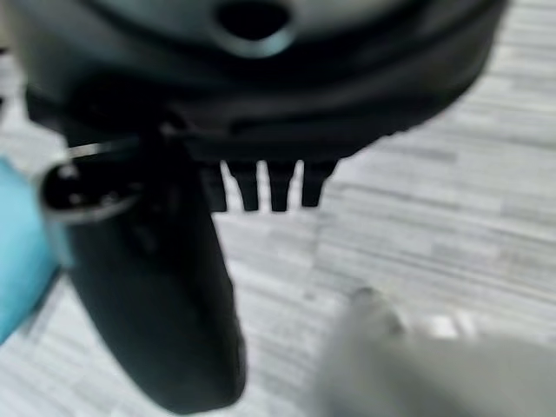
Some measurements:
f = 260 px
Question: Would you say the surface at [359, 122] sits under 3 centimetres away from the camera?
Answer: no

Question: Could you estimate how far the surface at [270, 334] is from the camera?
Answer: 59.6 centimetres

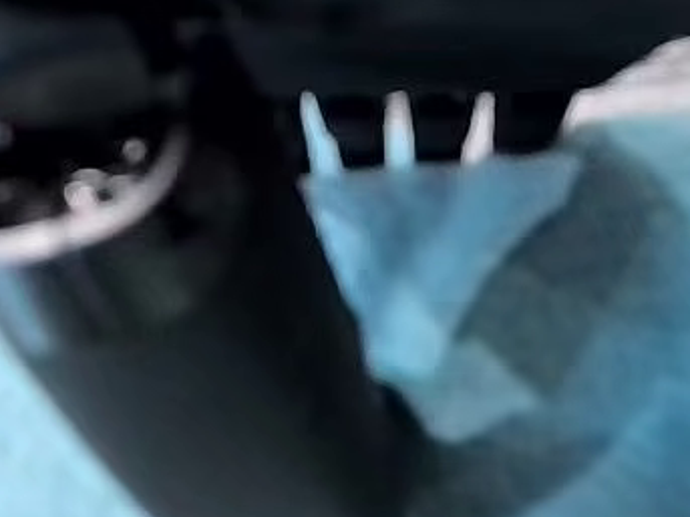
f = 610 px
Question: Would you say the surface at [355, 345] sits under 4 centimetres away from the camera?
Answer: no

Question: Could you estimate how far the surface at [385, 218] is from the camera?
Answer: 14.5 centimetres

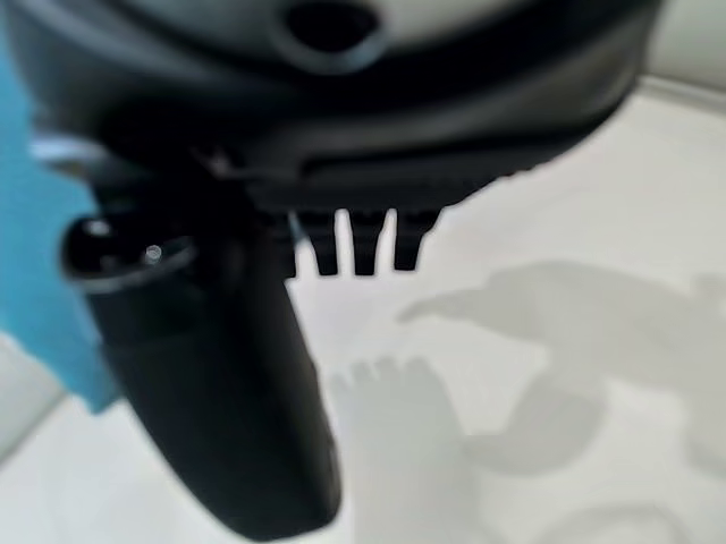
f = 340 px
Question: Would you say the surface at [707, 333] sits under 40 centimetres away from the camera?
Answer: yes

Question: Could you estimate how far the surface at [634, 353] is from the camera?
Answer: 21.3 centimetres

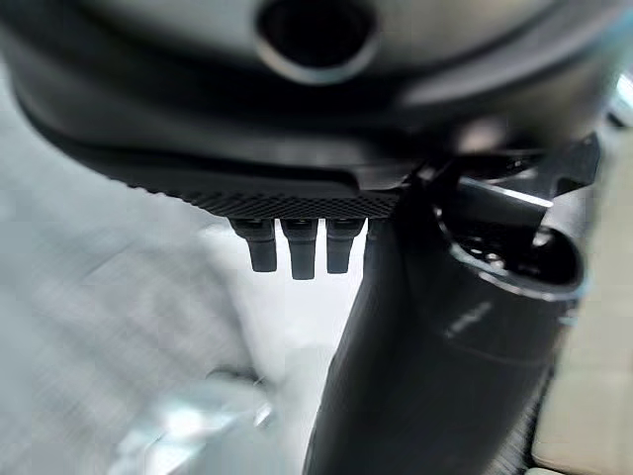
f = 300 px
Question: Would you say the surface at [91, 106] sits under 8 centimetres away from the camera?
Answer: yes

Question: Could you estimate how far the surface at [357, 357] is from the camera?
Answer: 7.9 centimetres

